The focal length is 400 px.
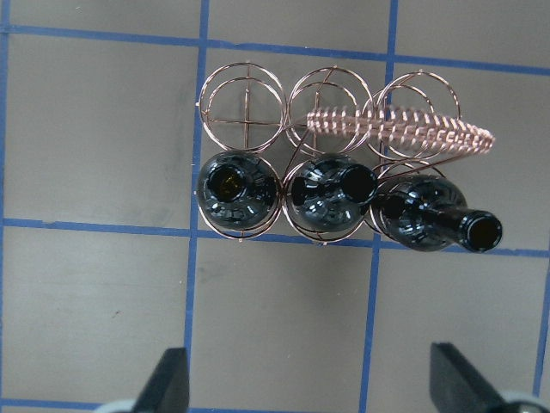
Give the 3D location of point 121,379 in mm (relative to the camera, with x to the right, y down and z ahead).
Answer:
(-209, 232, 521)

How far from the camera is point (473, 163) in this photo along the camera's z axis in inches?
20.34

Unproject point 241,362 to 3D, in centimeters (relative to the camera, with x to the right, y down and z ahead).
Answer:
(-5.1, 21.0, 52.5)

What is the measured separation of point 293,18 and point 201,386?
489 mm

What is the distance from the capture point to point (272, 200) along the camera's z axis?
0.348 meters

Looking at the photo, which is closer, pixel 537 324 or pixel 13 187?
pixel 13 187

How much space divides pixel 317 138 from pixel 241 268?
19.3cm

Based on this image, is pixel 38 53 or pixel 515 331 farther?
pixel 515 331

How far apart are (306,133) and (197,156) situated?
0.141 metres

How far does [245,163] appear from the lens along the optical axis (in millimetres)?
336

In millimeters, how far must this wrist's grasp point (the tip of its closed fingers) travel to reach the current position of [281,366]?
400

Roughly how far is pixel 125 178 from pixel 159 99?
0.354 ft

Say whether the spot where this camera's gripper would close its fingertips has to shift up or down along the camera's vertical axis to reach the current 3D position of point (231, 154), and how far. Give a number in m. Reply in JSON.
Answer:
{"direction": "up", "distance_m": 0.103}

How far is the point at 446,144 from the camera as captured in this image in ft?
0.613

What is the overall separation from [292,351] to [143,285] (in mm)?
214

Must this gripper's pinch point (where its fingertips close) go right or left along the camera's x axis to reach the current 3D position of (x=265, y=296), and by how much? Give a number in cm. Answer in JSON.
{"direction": "left", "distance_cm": 3.1}

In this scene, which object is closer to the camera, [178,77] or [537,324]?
[178,77]

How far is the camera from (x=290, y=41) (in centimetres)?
49.6

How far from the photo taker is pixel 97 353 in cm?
51.7

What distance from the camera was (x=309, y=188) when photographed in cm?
33.8

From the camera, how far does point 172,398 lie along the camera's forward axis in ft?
0.403

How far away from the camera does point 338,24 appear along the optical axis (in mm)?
497

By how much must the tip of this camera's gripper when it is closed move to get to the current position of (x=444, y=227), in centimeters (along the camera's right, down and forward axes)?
(11.3, -4.2, 14.0)

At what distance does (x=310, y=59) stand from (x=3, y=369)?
56.5cm

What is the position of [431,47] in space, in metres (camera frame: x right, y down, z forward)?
(0.193, -0.198, 0.504)
